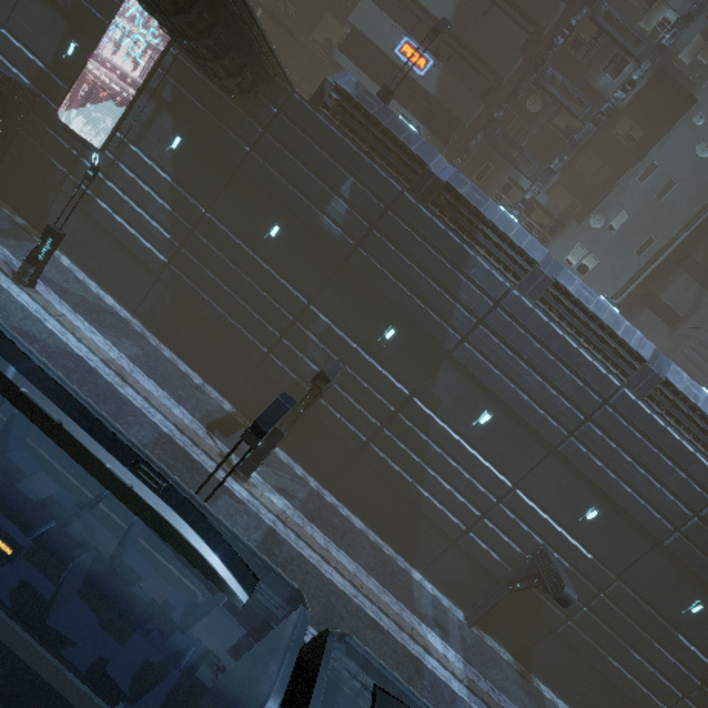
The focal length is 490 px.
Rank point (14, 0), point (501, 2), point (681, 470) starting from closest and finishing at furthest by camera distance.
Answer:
point (681, 470) < point (14, 0) < point (501, 2)

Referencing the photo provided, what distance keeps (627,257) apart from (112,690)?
3438 cm

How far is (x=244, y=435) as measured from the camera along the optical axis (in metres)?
9.59

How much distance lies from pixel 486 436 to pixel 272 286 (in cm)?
1135

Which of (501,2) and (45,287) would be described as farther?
(501,2)

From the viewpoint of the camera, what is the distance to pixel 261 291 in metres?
21.8

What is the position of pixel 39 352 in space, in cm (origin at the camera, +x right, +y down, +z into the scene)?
(-1000, 0, 1532)

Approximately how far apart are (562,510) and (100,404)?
1885cm

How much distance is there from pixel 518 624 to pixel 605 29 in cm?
3161

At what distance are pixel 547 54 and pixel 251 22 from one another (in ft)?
63.5

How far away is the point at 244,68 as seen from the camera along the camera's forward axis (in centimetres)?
1893

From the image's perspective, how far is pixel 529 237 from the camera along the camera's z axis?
69.5ft

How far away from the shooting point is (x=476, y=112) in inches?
1160

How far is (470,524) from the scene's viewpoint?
21444 millimetres

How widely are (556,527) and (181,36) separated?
23.1 m

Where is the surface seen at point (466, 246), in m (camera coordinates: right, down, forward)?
(4.53, -4.26, 20.63)

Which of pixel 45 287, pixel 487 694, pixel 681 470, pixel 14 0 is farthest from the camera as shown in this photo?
pixel 14 0

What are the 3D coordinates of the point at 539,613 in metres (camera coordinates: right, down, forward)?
(8.34, 11.72, 21.39)

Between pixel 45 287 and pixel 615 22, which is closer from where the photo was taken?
pixel 45 287

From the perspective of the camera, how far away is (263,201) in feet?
71.0

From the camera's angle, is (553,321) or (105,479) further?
(553,321)

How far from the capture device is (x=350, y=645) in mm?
14252

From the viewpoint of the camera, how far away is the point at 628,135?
35465 millimetres
